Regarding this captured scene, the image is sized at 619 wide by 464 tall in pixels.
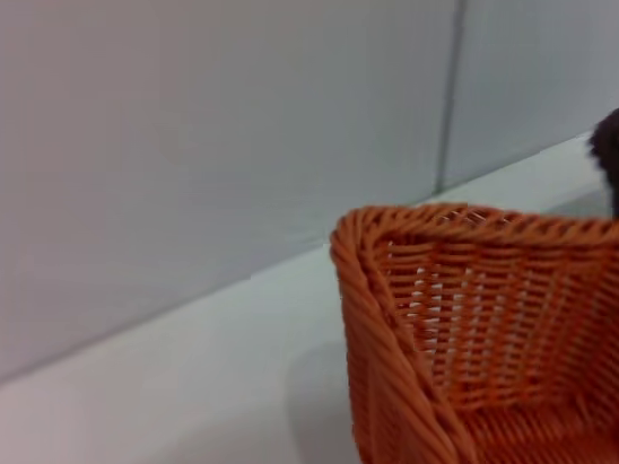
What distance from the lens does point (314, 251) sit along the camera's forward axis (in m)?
0.598

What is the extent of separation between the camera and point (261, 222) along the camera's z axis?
1.850ft

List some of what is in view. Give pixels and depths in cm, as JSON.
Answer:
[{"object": "grey wall", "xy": [188, 125], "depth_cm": 47.3}]

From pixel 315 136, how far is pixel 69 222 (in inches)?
7.65

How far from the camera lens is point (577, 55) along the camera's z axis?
1.956ft

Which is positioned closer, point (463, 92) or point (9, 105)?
point (9, 105)

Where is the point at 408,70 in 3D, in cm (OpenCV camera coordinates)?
(7.6, -12.4, 52.8)

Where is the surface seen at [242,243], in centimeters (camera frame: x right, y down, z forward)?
(-5.5, 0.9, 56.5)

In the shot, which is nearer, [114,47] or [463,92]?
[114,47]

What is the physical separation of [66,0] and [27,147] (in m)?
0.094

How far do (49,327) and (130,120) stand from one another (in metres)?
0.171

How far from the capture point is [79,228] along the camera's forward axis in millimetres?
476

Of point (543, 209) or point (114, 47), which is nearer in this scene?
point (114, 47)

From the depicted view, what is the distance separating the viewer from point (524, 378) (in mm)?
454

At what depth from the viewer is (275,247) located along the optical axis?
1.923 feet

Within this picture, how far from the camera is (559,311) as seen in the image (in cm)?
43.3

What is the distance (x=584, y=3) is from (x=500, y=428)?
0.346m

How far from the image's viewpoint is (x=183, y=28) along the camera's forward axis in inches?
16.66
